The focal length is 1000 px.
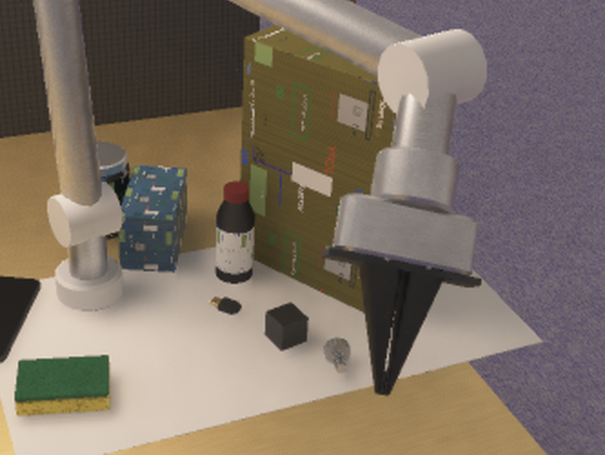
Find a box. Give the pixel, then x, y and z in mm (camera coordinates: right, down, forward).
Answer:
(153,219), at (-178, -10, 1190)

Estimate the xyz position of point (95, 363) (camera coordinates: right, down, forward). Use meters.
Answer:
(-0.217, 0.142, 1.043)

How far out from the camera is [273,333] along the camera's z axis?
44.11 inches

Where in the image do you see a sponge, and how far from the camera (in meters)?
[62,384], 1.012 meters

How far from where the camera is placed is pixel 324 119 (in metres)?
1.099

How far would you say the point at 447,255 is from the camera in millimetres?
753

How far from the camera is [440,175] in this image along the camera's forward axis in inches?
29.34

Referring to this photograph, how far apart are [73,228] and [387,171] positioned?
46.5 cm

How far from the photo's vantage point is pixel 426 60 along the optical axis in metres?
0.749

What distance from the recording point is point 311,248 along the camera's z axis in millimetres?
1194

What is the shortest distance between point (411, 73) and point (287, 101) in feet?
1.228

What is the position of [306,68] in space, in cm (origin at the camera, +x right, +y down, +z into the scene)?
(0.4, -17.3, 108.5)

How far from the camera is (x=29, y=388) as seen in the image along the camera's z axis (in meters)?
1.004

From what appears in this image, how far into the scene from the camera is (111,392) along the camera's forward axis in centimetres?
104.4

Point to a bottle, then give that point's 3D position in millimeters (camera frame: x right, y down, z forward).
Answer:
(235, 235), at (-80, 10, 1182)
